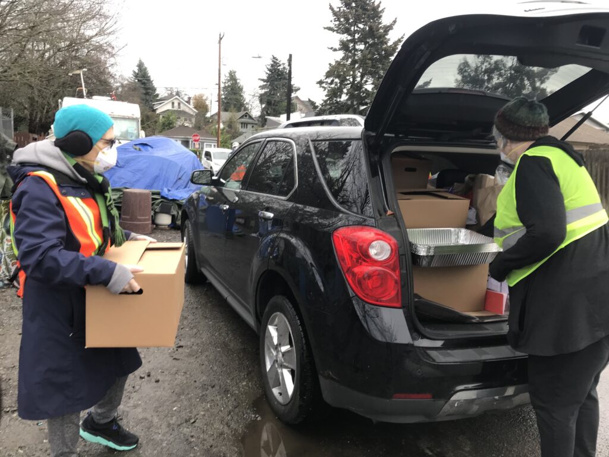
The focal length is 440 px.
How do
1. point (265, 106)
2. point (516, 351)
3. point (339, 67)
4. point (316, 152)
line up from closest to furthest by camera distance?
point (516, 351) < point (316, 152) < point (339, 67) < point (265, 106)

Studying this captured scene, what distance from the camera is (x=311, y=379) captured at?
2.41 metres

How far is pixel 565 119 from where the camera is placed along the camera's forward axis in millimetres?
3066

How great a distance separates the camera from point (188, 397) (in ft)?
9.89

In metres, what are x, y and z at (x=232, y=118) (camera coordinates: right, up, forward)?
(-10.52, 15.97, 63.84)

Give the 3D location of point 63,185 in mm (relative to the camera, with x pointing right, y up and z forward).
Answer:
(-1005, 178, 1833)

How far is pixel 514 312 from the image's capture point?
1.96m

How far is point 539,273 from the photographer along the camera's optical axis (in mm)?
1867

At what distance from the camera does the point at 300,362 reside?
242 centimetres

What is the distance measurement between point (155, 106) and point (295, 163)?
80.7 metres

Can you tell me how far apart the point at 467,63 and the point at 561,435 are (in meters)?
1.78

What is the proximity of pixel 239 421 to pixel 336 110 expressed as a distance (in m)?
29.9

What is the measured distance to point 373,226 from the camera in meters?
2.15

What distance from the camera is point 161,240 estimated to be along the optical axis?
772cm

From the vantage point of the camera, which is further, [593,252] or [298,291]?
[298,291]

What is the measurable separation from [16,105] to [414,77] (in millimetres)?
32466

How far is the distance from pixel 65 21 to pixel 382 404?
15.0 meters

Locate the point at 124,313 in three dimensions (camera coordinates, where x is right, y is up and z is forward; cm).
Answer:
(-78, -37, 189)

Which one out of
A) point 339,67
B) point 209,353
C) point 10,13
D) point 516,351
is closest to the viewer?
point 516,351

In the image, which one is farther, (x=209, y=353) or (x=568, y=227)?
(x=209, y=353)

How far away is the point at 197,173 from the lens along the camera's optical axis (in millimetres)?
4488

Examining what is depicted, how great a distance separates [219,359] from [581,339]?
2.62 metres

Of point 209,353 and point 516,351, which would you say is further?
point 209,353
